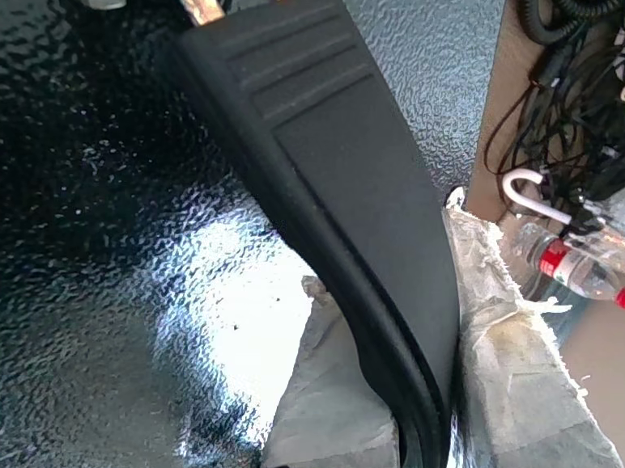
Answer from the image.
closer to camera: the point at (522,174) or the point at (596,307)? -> The point at (522,174)
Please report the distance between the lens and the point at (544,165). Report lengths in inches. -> 30.8 in
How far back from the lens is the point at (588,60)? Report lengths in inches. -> 28.5 in
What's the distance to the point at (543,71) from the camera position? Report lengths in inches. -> 26.6 in
